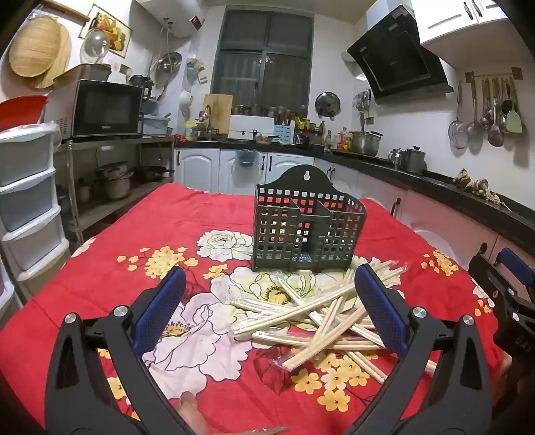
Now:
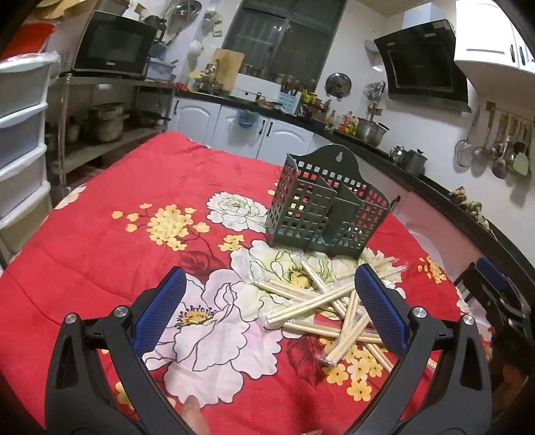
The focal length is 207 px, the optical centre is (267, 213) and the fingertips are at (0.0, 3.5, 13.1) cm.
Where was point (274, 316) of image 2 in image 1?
[241, 327]
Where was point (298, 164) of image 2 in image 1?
[267, 191]
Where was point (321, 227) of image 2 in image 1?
[298, 245]
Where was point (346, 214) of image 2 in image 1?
[323, 229]
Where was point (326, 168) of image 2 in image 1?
[296, 189]
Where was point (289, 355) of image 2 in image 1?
[256, 363]
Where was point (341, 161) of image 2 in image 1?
[310, 179]
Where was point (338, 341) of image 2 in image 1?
[305, 348]
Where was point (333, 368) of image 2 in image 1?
[303, 377]
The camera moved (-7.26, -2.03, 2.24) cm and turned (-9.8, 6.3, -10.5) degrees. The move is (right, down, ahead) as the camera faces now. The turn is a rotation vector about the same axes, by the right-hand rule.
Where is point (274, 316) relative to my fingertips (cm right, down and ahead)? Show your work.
In image 1: (241, 327)
Lens distortion: too large to triangulate
Depth by eye ≈ 17.6 cm
Right of the camera ≈ 0.7 cm
Down from the camera ≈ 9.6 cm
Offset = (right, down, depth) - fingertips = (0.7, 9.6, 17.6) - (0.0, 3.5, 13.1) = (0.7, 6.1, 4.5) cm
Between the fingers? no
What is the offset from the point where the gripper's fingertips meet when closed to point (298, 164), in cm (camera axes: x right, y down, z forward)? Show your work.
In image 1: (267, 191)
Lens distortion: small
With the camera's turn undone = (267, 191) rotated by (9.8, -6.3, 10.5) degrees = (251, 152)
Shift in x = 251 - 298 = -47 px
Pixels from centre = 251 - 267 = -16 px
Depth = (focal length · move right - pixels from centre · move ahead) / shift = (207 · (-7.26) - (-16) · 2.24) / (-47) = (-1502.82 - (-35.84)) / (-47) = -1466.98 / (-47) = 31.2 cm
Right of the camera ≈ 4.8 cm
Down from the camera ≈ -7.6 cm
Offset = (right, down, depth) - fingertips = (4.8, -7.6, 31.2) - (0.0, 3.5, 13.1) = (4.8, -11.1, 18.1) cm
Between the fingers? no
